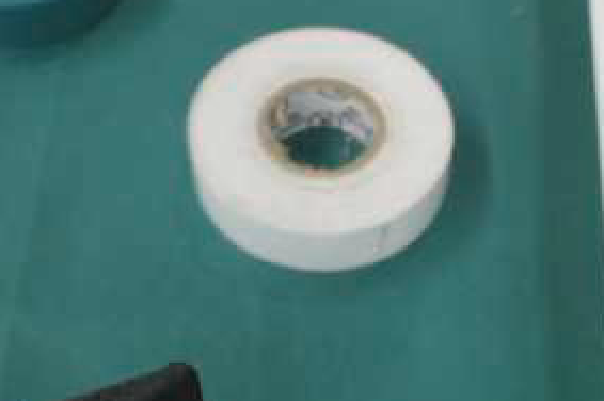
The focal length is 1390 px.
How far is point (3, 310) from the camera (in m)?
0.374
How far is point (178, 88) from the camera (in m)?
0.420
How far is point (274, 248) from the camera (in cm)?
38.4
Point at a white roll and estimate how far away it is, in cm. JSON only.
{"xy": [297, 214], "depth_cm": 37.9}
